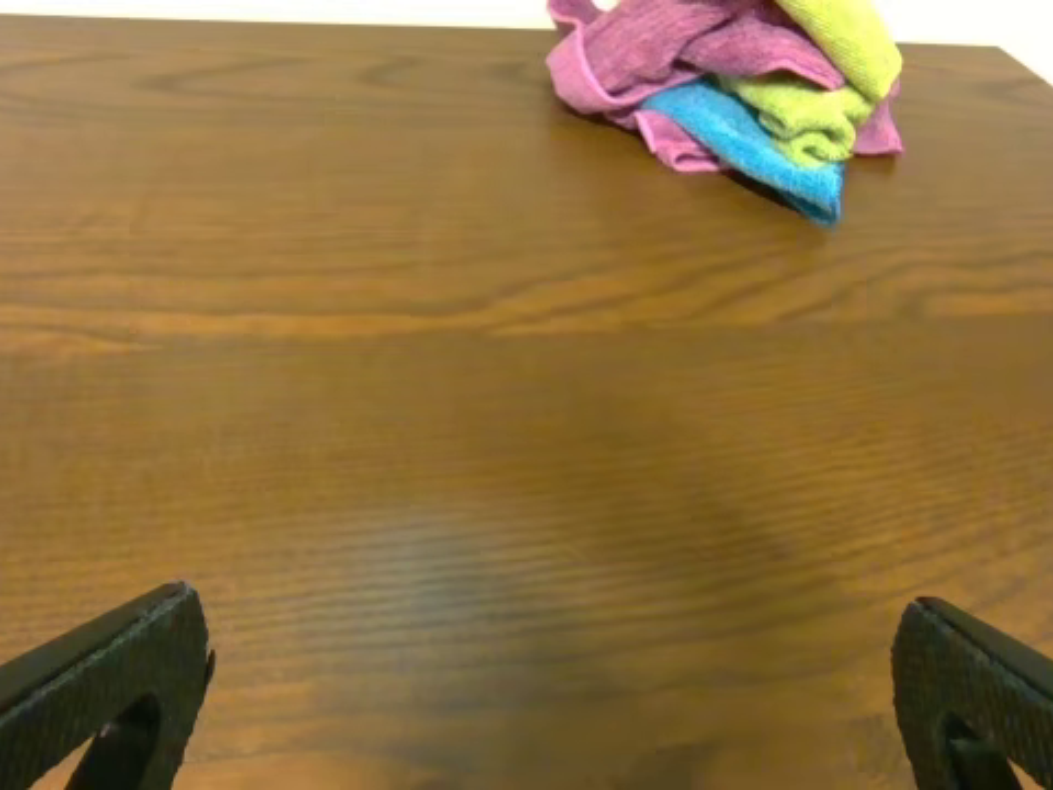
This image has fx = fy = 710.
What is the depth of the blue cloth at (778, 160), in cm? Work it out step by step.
True size ≈ 12.3 cm
Opposite edges: (668, 88), (838, 200)
Apparent size = √((838 − 668)² + (200 − 88)²) = 204 px
Depth = focal length × true size / apparent size = 710 × 12.3 / 204 = 42.8 cm
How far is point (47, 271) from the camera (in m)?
0.33
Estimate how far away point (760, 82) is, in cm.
40.8
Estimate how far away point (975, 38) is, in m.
0.64
